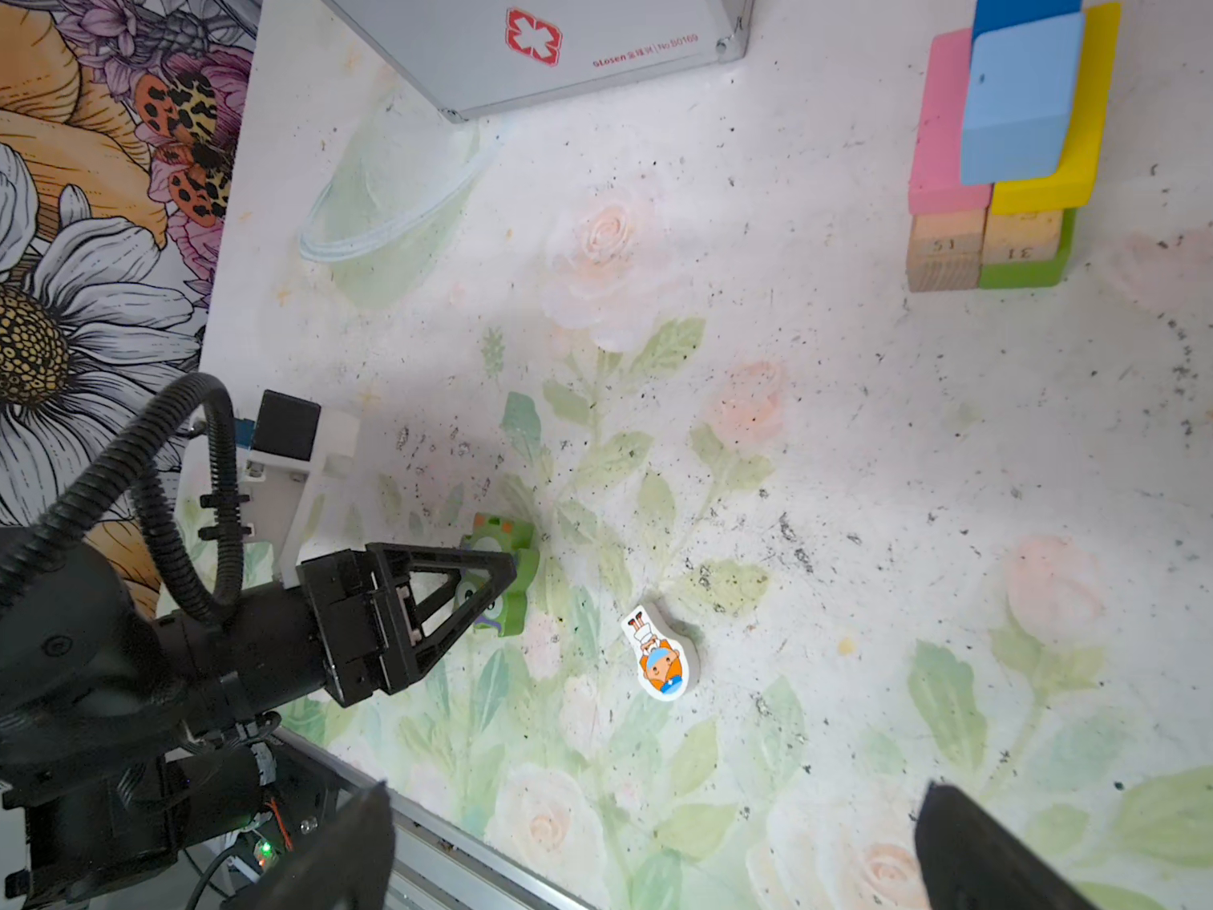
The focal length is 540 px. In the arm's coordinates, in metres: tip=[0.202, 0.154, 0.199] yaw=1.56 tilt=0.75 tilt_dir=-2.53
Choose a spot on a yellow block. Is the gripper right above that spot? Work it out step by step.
Yellow block: pixel (1058, 192)
Where the gripper would land: (840, 662)
Offset right in the image ≈ 0.091 m
Offset up in the image ≈ 0.164 m
Image right, in the arm's axes = (cos(yaw), sin(yaw)) = (cos(1.56), sin(1.56)) = (0.011, 1.000)
Image up, in the arm's axes = (-sin(yaw), cos(yaw)) = (-1.000, 0.011)
Move = offset right × image right + offset up × image up = 0.091 × (0.011, 1.000) + 0.164 × (-1.000, 0.011) = (-0.163, 0.093) m
New position = tip + move = (0.202, 0.154) + (-0.163, 0.093) = (0.039, 0.247) m
Length of the move = √((-0.163)² + 0.093²) = 0.188 m
Lined up (within 0.02 m)? 0.188 ≥ 0.02, so no
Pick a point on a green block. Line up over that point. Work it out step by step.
Green block: pixel (1000, 275)
Where the gripper would land: (840, 662)
Offset right in the image ≈ 0.076 m
Offset up in the image ≈ 0.160 m
Image right, in the arm's axes = (cos(yaw), sin(yaw)) = (cos(1.56), sin(1.56)) = (0.011, 1.000)
Image up, in the arm's axes = (-sin(yaw), cos(yaw)) = (-1.000, 0.011)
Move = offset right × image right + offset up × image up = 0.076 × (0.011, 1.000) + 0.160 × (-1.000, 0.011) = (-0.159, 0.078) m
New position = tip + move = (0.202, 0.154) + (-0.159, 0.078) = (0.043, 0.232) m
Length of the move = √((-0.159)² + 0.078²) = 0.177 m
Lined up already (within 0.02 m)? 0.177 ≥ 0.02, so no
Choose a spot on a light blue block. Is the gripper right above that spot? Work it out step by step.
Light blue block: pixel (1026, 58)
Where the gripper would land: (840, 662)
Offset right in the image ≈ 0.080 m
Offset up in the image ≈ 0.188 m
Image right, in the arm's axes = (cos(yaw), sin(yaw)) = (cos(1.56), sin(1.56)) = (0.011, 1.000)
Image up, in the arm's axes = (-sin(yaw), cos(yaw)) = (-1.000, 0.011)
Move = offset right × image right + offset up × image up = 0.080 × (0.011, 1.000) + 0.188 × (-1.000, 0.011) = (-0.187, 0.082) m
New position = tip + move = (0.202, 0.154) + (-0.187, 0.082) = (0.015, 0.236) m
Length of the move = √((-0.187)² + 0.082²) = 0.204 m
Lined up (within 0.02 m)? 0.204 ≥ 0.02, so no
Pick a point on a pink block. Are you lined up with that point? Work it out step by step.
Pink block: pixel (936, 195)
Where the gripper would land: (840, 662)
Offset right in the image ≈ 0.054 m
Offset up in the image ≈ 0.176 m
Image right, in the arm's axes = (cos(yaw), sin(yaw)) = (cos(1.56), sin(1.56)) = (0.011, 1.000)
Image up, in the arm's axes = (-sin(yaw), cos(yaw)) = (-1.000, 0.011)
Move = offset right × image right + offset up × image up = 0.054 × (0.011, 1.000) + 0.176 × (-1.000, 0.011) = (-0.175, 0.056) m
New position = tip + move = (0.202, 0.154) + (-0.175, 0.056) = (0.027, 0.210) m
Length of the move = √((-0.175)² + 0.056²) = 0.184 m
Lined up (within 0.02 m)? 0.184 ≥ 0.02, so no
